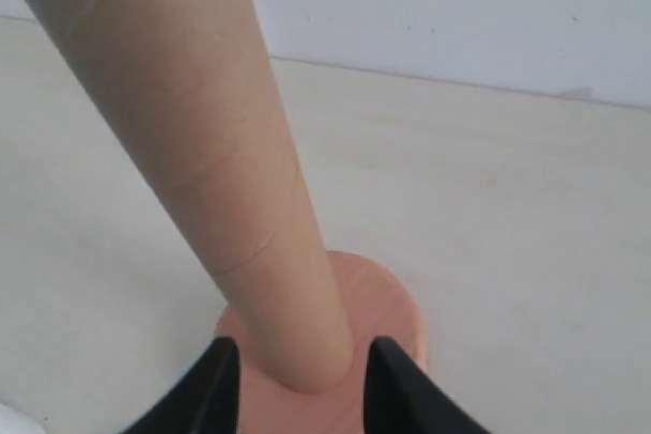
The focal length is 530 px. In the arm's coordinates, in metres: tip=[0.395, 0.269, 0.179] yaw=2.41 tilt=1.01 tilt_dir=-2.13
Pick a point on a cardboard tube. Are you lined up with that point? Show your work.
Cardboard tube: at (176, 74)
Spot straight below the gripper: below the picture
Error right in the picture ≈ -0.022 m
Error up in the picture ≈ 0.059 m
Picture right, in the arm's axes = (cos(yaw), sin(yaw)) = (cos(2.41), sin(2.41)) = (-0.744, 0.668)
Picture up, in the arm's axes = (-sin(yaw), cos(yaw)) = (-0.668, -0.744)
Move = error right · picture right + error up · picture up = -0.022 · (-0.744, 0.668) + 0.059 · (-0.668, -0.744) = (-0.023, -0.059) m
Target = tip + move = (0.395, 0.269) + (-0.023, -0.059) = (0.372, 0.210) m
Length of the move = √((-0.023)² + (-0.059)²) = 0.063 m
Lined up (within 0.02 m)? 0.063 ≥ 0.02, so no
